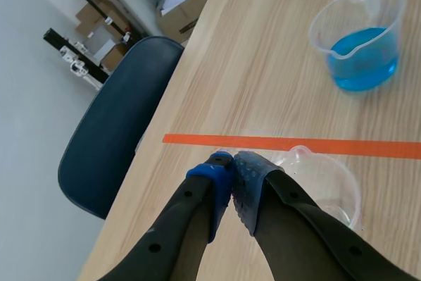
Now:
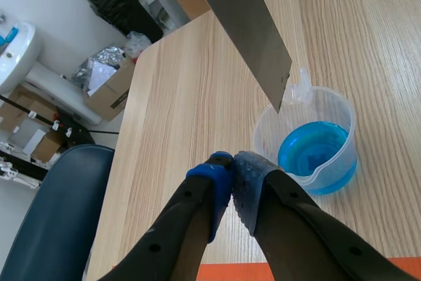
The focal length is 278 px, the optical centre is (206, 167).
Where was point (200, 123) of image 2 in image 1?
[268, 29]
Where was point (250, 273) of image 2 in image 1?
[277, 143]
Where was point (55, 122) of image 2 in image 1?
[127, 33]
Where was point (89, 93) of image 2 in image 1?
[162, 12]
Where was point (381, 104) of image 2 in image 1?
out of view
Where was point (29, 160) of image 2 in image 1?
[98, 65]
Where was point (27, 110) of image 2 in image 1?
[105, 16]
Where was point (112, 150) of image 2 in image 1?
[183, 46]
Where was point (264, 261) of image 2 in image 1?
[291, 136]
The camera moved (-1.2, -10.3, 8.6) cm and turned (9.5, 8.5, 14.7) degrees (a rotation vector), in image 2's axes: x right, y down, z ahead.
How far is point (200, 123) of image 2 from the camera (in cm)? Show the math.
Same point in image 1: (268, 29)
Lens distortion: small
Corrected for the turn = (268, 29) rotated by (-9.5, -8.5, -14.7) degrees = (195, 78)
Disparity in y = 78 - 123 = -45 px
Pixels from centre = 78 - 167 = -89 px
Depth = (focal length × move down - pixels from centre × move ahead) / disparity = (278 × (-10.3) - (-89) × 8.6) / (-45) = (-2863.4 - (-765.4)) / (-45) = -2098 / (-45) = 46.6 cm
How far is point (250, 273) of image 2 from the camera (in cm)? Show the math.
Same point in image 1: (277, 143)
Lens distortion: small
Corrected for the turn = (277, 143) rotated by (-9.5, -8.5, -14.7) degrees = (232, 177)
Disparity in y = 177 - 273 = -96 px
Pixels from centre = 177 - 167 = 10 px
Depth = (focal length × move down - pixels from centre × move ahead) / disparity = (278 × (-10.3) - 10 × 8.6) / (-96) = (-2863.4 - 86) / (-96) = -2949.4 / (-96) = 30.7 cm
